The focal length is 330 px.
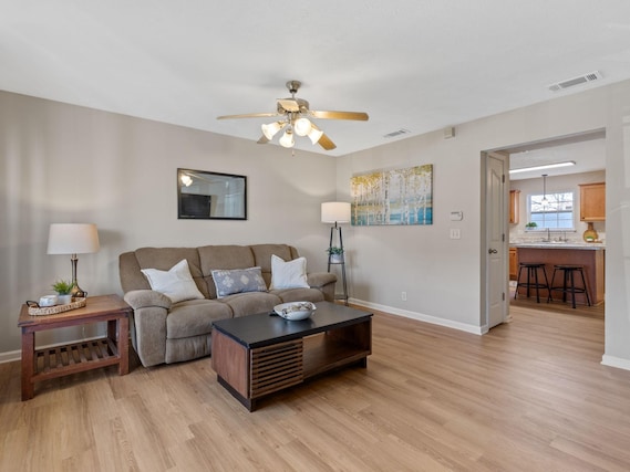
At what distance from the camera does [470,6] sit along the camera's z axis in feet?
6.33

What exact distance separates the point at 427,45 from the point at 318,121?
1.69 m

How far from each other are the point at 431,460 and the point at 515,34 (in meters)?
2.64

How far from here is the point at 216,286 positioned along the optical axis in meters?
3.66

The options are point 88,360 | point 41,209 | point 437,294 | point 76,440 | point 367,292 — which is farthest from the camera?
point 367,292

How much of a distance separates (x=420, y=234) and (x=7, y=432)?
432cm

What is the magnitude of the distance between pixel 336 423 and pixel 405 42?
255 centimetres

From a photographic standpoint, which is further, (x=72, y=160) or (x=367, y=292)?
(x=367, y=292)

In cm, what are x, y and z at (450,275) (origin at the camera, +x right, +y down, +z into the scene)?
(167, 50, 418)

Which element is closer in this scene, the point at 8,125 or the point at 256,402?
the point at 256,402

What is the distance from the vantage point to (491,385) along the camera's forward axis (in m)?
2.60

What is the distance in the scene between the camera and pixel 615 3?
1.95 meters

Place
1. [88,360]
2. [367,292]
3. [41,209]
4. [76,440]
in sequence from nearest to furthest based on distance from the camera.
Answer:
[76,440] → [88,360] → [41,209] → [367,292]

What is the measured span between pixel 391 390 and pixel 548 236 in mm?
7150

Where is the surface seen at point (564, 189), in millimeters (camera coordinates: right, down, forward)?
(5411, -1015, 7430)

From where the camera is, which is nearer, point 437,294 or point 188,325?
point 188,325

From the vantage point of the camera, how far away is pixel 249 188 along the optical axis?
4.55m

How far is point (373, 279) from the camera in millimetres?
5087

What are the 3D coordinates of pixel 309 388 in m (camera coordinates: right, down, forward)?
(-0.05, 1.17, 2.52)

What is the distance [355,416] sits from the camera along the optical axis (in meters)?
2.14

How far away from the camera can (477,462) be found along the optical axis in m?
1.73

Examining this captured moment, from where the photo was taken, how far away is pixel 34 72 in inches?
102

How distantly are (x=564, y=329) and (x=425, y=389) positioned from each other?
2644mm
